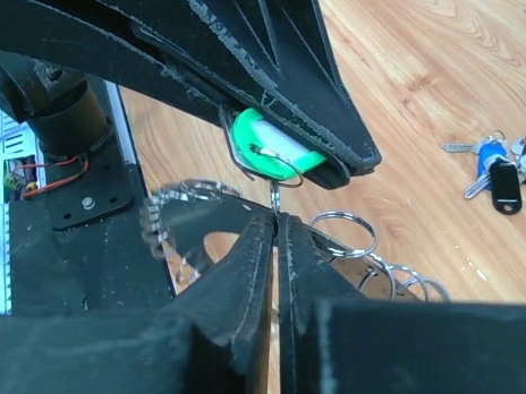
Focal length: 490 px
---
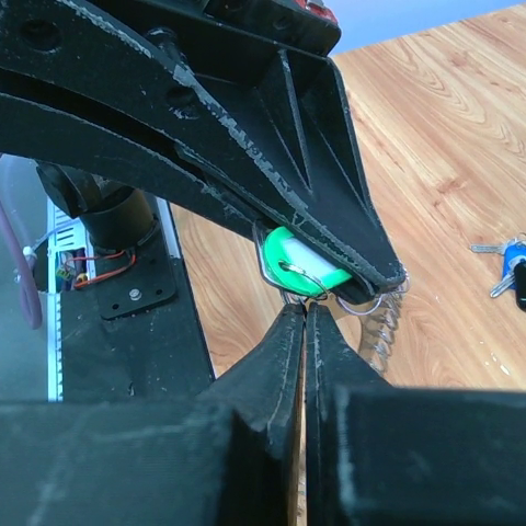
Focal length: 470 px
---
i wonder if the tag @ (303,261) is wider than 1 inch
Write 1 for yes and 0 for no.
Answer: 0
